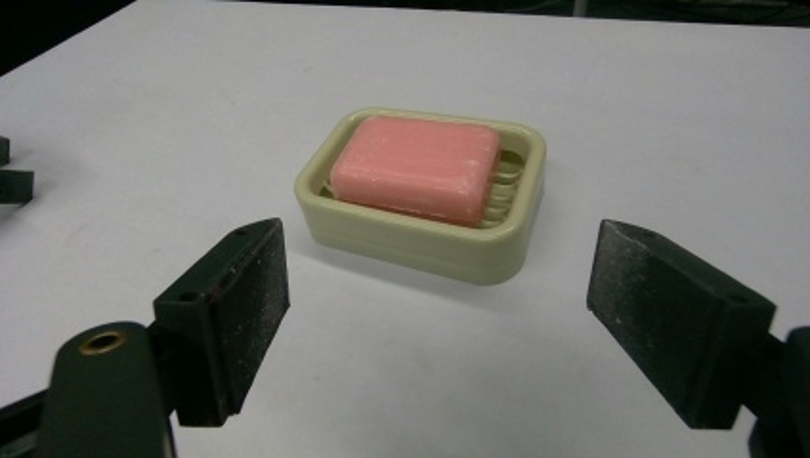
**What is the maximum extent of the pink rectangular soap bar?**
About 2.9 inches, I think.

